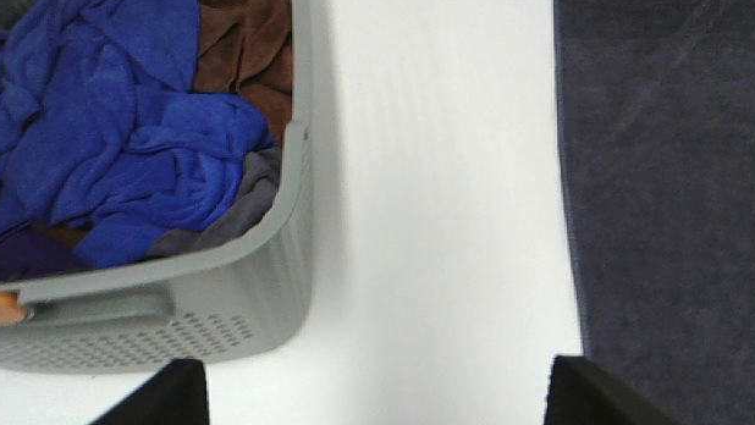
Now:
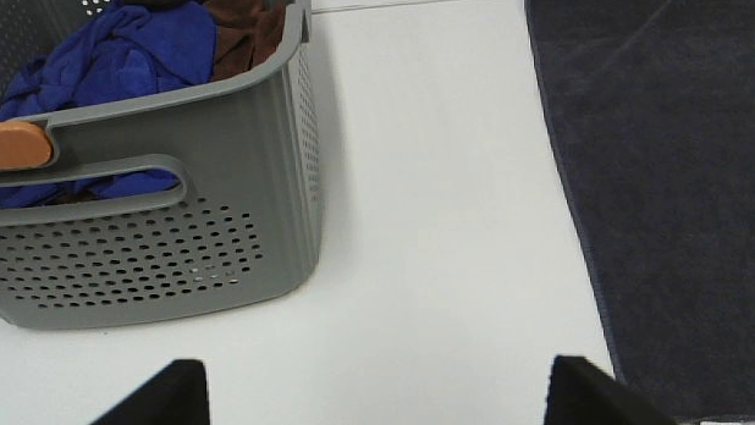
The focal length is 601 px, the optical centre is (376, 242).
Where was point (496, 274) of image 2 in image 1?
[488, 340]
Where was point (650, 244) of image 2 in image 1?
[646, 317]
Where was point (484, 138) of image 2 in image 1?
[491, 166]
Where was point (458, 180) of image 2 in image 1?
[459, 219]
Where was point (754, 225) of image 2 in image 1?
[753, 302]
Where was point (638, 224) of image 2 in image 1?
[637, 291]
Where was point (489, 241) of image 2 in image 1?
[484, 299]
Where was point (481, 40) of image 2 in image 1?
[501, 29]
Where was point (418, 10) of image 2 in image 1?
out of view
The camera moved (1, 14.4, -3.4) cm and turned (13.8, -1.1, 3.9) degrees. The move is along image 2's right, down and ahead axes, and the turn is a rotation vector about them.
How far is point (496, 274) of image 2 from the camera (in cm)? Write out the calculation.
In image 1: (488, 340)
Lens distortion: small
Corrected for the turn = (488, 340) rotated by (-13.8, 1.1, -3.9) degrees = (521, 489)
Shift in y = 489 - 274 = 215 px
Pixels from centre = 489 - 242 = 247 px
Depth = (focal length · move down - pixels from centre · move ahead) / shift = (601 · 14.4 - 247 · (-3.4)) / 215 = (8654.4 - (-839.8)) / 215 = 9494.2 / 215 = 44.2 cm
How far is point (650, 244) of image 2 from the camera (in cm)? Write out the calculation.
In image 1: (646, 317)
Lens distortion: small
Corrected for the turn = (646, 317) rotated by (-13.8, 1.1, -3.9) degrees = (686, 452)
Shift in y = 452 - 244 = 208 px
Pixels from centre = 452 - 242 = 210 px
Depth = (focal length · move down - pixels from centre · move ahead) / shift = (601 · 14.4 - 210 · (-3.4)) / 208 = (8654.4 - (-714)) / 208 = 9368.4 / 208 = 45.0 cm
